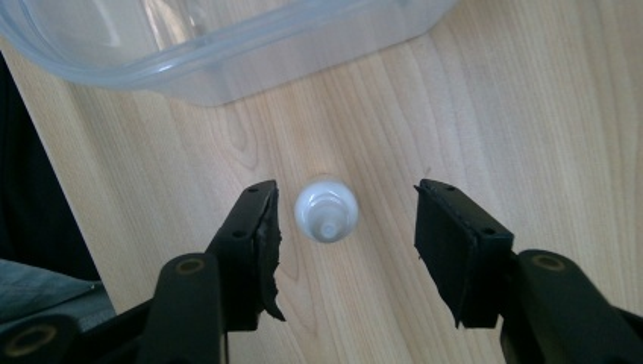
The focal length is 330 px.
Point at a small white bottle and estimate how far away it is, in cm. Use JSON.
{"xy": [326, 210], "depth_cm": 14.3}
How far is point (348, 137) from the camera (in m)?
0.202
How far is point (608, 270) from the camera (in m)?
0.215
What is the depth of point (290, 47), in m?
0.195
